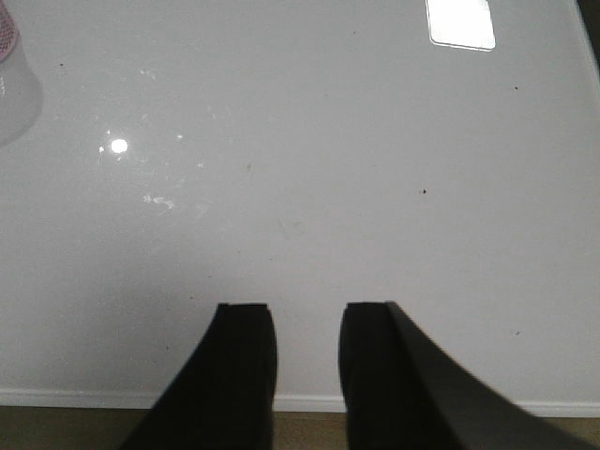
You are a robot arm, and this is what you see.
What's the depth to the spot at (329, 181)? Measured from the camera, the spot at (329, 181) is 387 millimeters away.
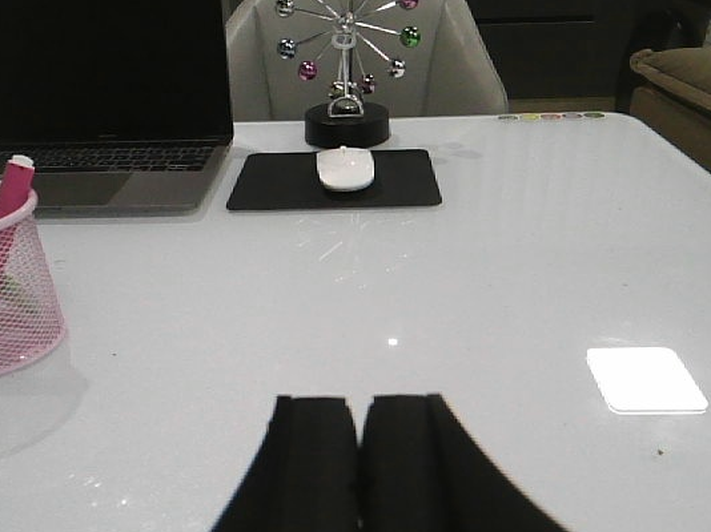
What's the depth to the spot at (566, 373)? Measured from the camera, the spot at (566, 373) is 401 millimeters away.
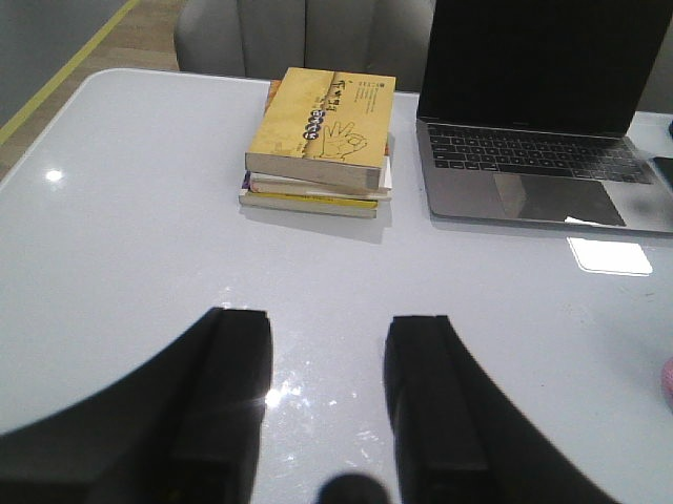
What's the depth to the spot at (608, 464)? Measured from the camera, the spot at (608, 464) is 387 millimeters away.
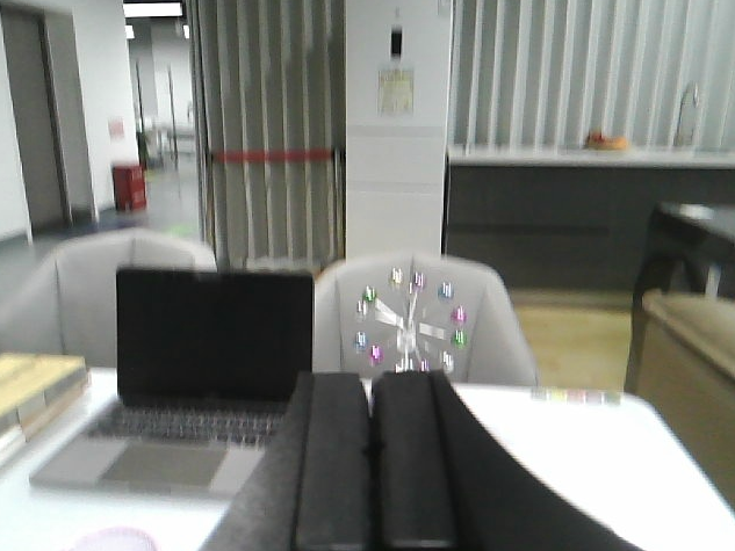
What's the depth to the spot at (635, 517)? Measured from the camera, the spot at (635, 517) is 659 millimeters away.
